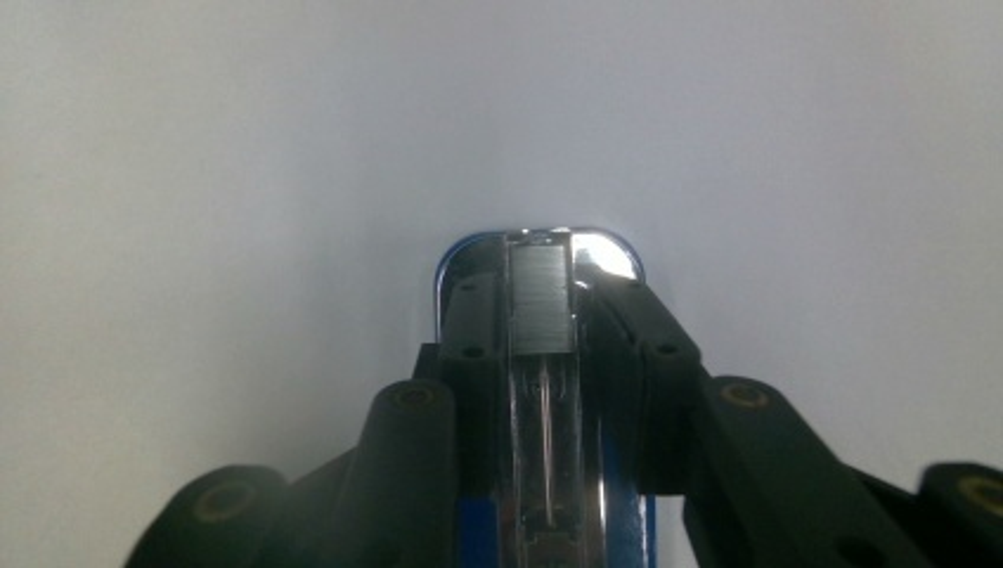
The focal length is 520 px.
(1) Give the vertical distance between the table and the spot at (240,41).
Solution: approx. 0.000 m
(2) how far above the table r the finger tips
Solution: approx. 0.034 m
